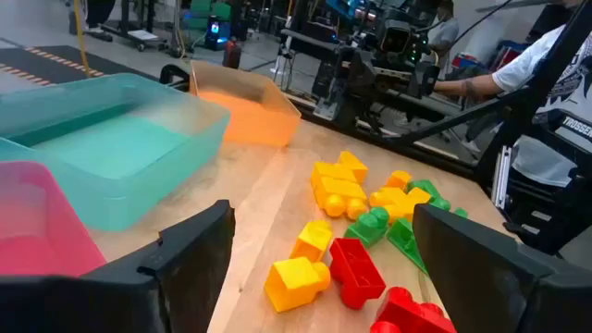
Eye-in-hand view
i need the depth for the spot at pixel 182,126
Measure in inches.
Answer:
Roughly 19.1 inches
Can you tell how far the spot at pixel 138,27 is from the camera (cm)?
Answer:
Roughly 385.2 centimetres
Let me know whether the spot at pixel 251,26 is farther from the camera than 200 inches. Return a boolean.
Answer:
False
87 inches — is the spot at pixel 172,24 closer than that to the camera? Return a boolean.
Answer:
False
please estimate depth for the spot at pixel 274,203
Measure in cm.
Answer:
Roughly 38.2 centimetres
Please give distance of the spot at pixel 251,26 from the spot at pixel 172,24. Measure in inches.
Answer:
Roughly 42.0 inches
